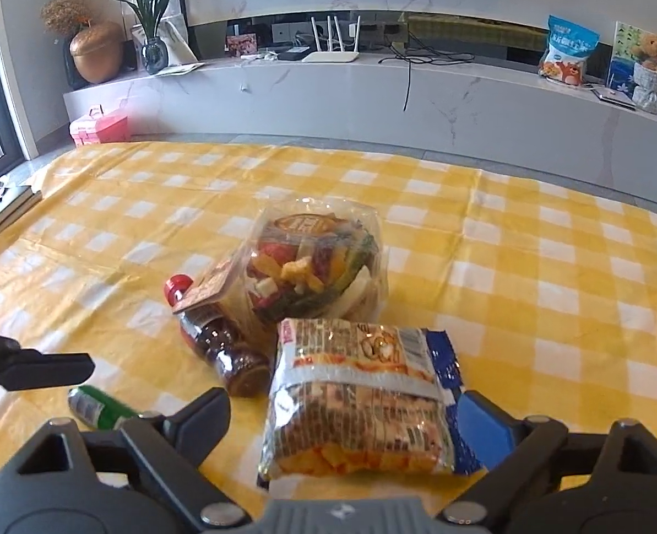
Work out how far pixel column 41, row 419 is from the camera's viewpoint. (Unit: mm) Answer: Roughly 192 mm from the viewpoint.
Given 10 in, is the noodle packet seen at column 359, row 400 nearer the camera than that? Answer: Yes
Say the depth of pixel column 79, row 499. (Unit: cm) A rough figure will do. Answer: Close to 5 cm.
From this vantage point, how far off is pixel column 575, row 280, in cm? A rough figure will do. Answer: 25 cm, roughly.
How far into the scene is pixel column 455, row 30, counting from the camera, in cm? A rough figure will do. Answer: Depth: 131 cm.
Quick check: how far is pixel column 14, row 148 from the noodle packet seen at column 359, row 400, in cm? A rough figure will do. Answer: I get 273 cm.
